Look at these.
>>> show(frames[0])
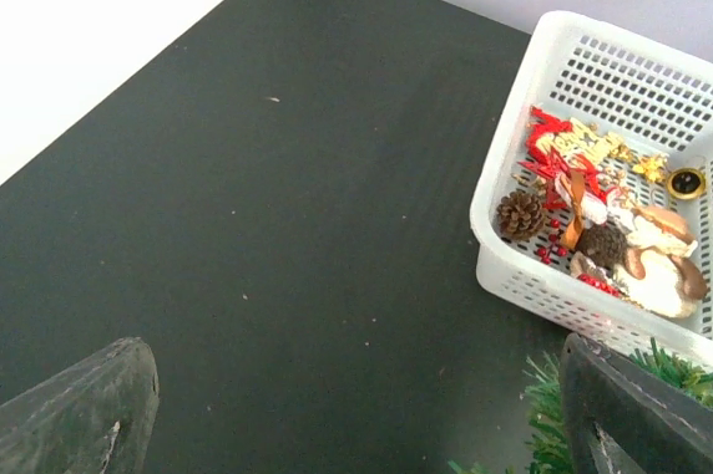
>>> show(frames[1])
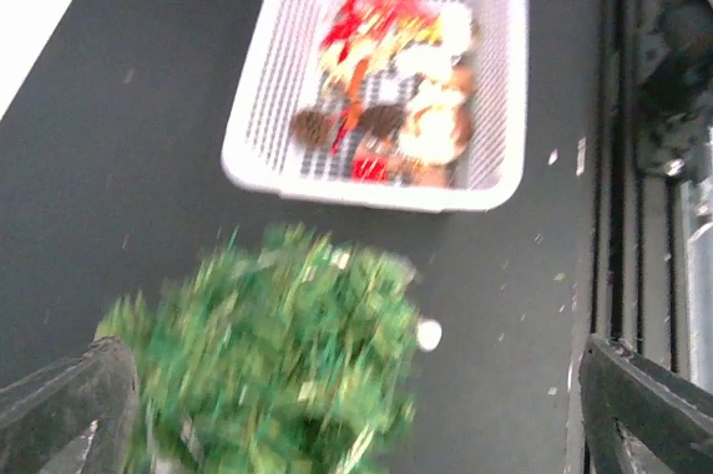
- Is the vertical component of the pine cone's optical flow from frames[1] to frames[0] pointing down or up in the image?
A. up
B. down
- B
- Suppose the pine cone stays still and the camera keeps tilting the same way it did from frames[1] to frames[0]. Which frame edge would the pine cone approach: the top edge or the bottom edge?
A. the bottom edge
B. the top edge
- A
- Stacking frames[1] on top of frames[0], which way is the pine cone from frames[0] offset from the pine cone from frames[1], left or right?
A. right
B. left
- A
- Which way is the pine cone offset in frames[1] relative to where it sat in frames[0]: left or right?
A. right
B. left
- B
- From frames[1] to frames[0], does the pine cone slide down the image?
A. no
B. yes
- B
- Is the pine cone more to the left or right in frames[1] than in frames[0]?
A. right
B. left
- B
